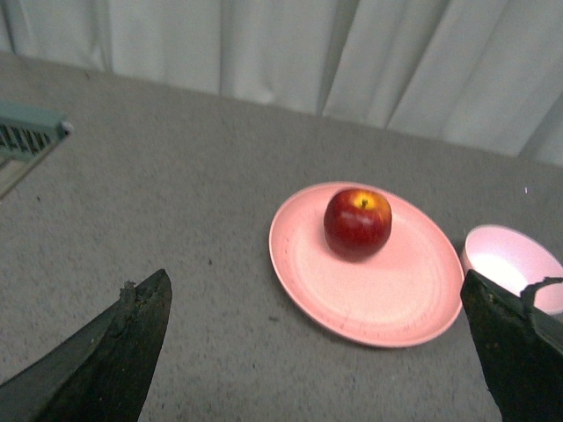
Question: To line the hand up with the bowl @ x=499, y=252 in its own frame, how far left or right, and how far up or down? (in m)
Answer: The in-plane displacement from the gripper axis to the bowl @ x=499, y=252 amounts to 0.268 meters right and 0.195 meters down.

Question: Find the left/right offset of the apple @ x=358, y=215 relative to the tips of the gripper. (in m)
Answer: The lateral move that lines the hand up with the apple @ x=358, y=215 is 0.071 meters right.

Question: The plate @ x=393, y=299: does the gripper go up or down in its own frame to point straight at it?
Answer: In the tool frame, pointing straight at the plate @ x=393, y=299 requires the gripper to move down.

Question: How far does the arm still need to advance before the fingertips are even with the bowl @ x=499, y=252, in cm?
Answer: Along the tool axis, the bowl @ x=499, y=252 sits beyond the tool tip by 28.1 centimeters.

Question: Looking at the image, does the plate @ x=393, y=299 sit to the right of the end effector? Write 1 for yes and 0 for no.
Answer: 1

